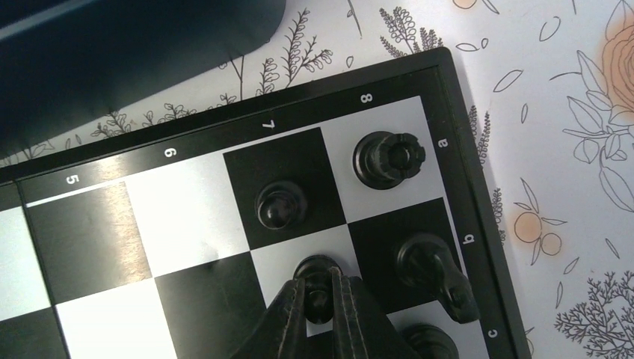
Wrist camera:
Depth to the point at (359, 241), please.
101mm
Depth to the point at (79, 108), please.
103mm
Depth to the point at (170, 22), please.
80mm
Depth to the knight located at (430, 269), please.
84mm
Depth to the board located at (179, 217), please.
100mm
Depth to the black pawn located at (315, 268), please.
99mm
